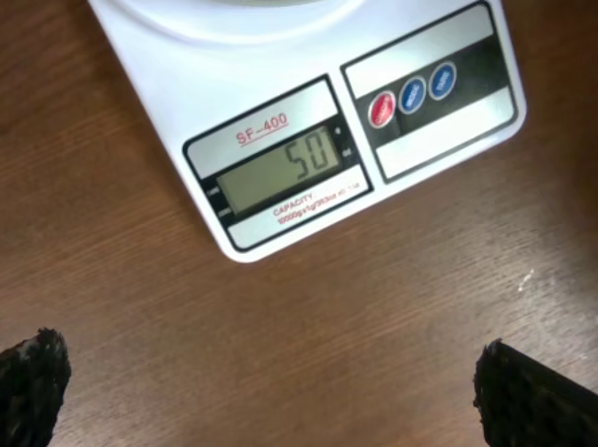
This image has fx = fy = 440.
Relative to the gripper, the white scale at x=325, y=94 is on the right.
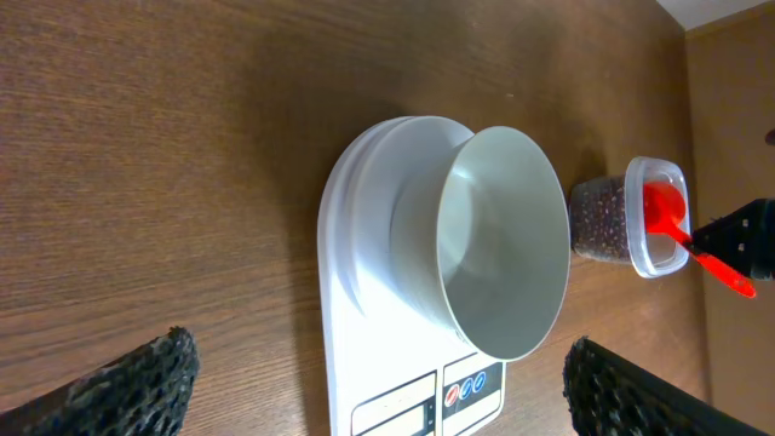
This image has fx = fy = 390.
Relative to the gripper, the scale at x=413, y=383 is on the right.
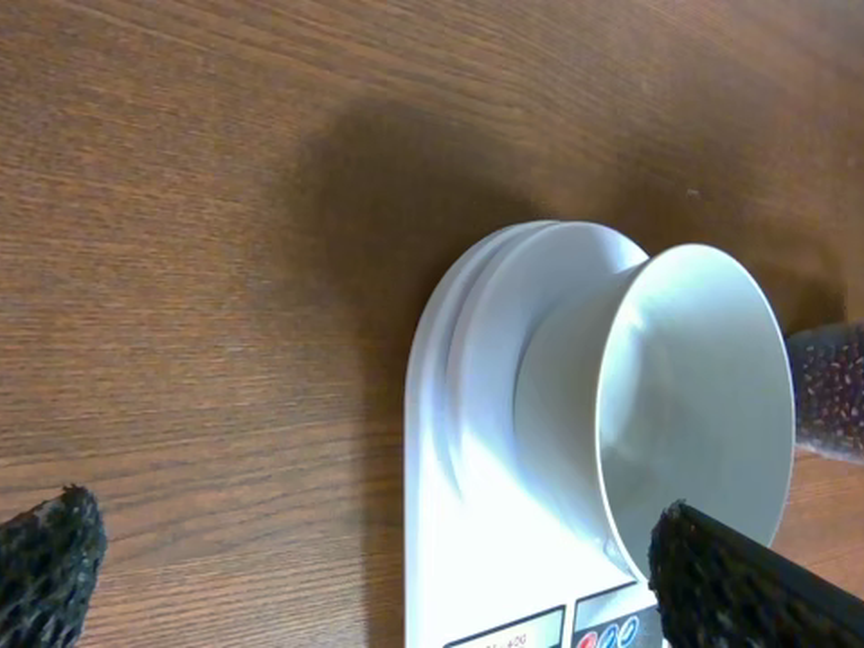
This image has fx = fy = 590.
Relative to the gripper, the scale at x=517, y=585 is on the right.
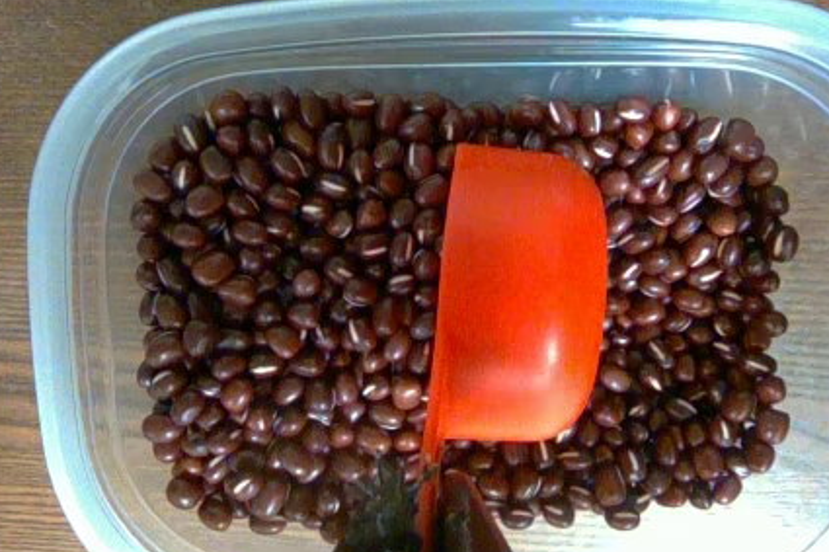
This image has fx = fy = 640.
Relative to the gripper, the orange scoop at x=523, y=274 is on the right.
